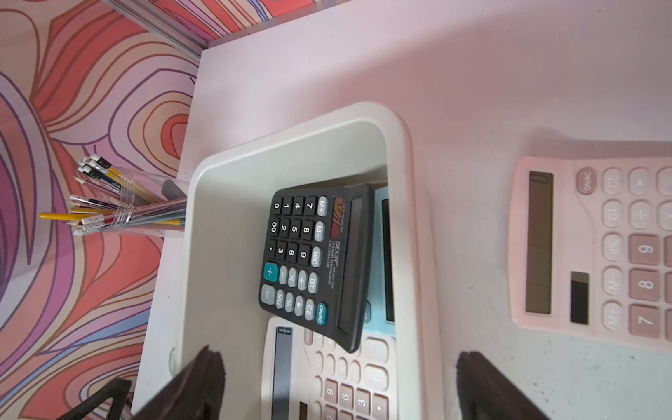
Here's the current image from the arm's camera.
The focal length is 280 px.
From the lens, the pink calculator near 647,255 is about 179 millimeters away.
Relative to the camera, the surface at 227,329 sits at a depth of 286 millimeters.
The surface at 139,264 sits 588 millimeters from the camera.
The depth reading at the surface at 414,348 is 139 millimeters.
